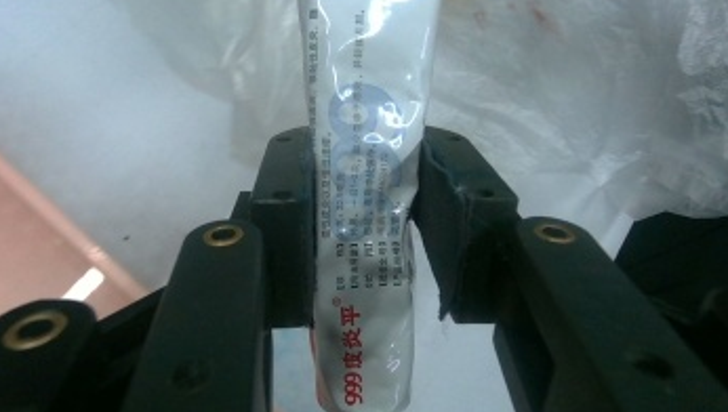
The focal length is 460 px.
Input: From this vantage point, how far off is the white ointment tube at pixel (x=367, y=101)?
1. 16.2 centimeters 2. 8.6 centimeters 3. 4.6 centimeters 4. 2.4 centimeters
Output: 2.
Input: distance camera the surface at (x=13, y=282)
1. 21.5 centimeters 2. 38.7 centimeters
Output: 1.
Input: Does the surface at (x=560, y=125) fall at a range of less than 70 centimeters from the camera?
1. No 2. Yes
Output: 2.
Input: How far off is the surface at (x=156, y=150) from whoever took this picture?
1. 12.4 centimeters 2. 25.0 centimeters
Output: 2.
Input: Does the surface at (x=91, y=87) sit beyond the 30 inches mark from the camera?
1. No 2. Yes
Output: 1.
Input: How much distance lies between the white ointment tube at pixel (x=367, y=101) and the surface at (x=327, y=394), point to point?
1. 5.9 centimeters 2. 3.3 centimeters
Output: 1.
